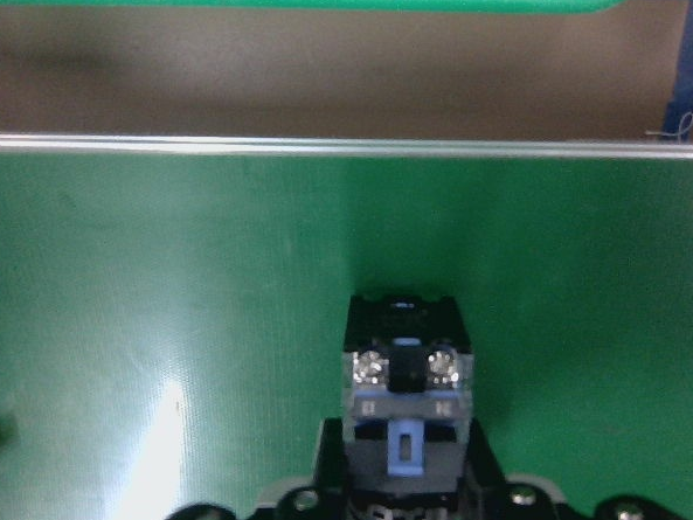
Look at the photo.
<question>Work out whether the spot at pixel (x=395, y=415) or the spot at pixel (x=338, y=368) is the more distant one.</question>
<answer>the spot at pixel (x=338, y=368)</answer>
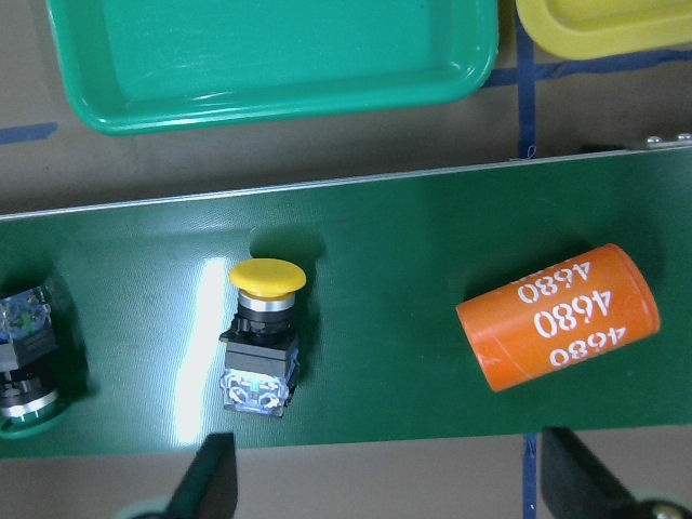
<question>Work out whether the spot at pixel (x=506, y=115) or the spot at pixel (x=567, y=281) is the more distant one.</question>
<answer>the spot at pixel (x=506, y=115)</answer>
